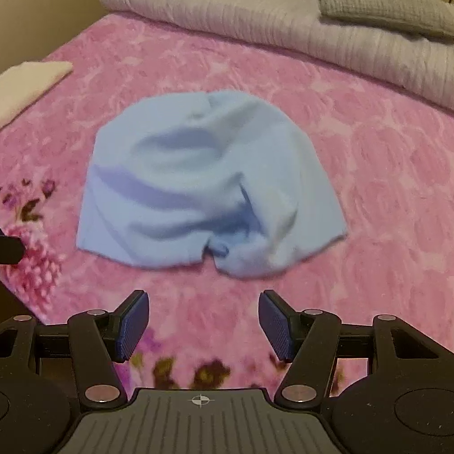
Query: Guess the length of the garment seen at [189, 174]. In centimeters, please. Answer in JSON.
Result: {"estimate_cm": 43.0}
